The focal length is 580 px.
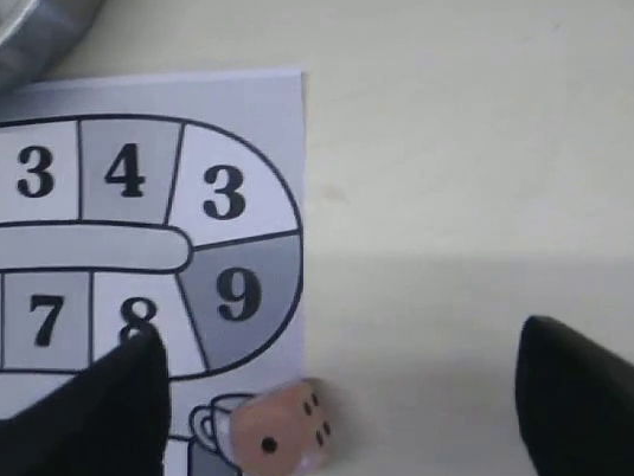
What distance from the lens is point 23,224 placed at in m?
0.263

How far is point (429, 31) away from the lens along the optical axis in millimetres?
218

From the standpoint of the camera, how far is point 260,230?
235 millimetres

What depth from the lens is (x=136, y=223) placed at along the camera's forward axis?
0.248 meters

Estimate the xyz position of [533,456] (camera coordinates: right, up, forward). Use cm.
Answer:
(3.4, -3.4, 9.3)

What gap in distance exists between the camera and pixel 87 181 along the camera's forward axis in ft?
0.835

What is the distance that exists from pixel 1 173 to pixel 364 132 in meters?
0.166

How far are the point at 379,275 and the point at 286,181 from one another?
5.2 centimetres

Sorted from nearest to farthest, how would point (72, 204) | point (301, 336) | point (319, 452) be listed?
point (319, 452) → point (301, 336) → point (72, 204)

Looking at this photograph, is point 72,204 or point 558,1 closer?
point 558,1

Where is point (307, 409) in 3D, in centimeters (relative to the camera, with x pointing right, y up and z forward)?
(-0.3, -6.1, 21.0)

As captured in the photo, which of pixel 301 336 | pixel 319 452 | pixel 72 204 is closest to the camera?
pixel 319 452

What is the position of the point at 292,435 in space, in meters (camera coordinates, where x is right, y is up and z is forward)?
(-0.008, -0.067, 0.201)

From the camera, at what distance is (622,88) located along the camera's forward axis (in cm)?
20.2

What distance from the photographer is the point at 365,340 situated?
22.5 cm

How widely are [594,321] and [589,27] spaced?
103mm

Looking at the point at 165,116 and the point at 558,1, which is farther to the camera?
the point at 165,116

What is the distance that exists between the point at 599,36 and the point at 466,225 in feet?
0.261

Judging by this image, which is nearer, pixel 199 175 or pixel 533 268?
pixel 533 268

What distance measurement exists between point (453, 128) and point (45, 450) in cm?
17.9

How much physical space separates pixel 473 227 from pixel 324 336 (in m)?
0.071

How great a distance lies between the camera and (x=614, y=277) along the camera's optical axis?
0.665 feet

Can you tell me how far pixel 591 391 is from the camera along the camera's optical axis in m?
0.087
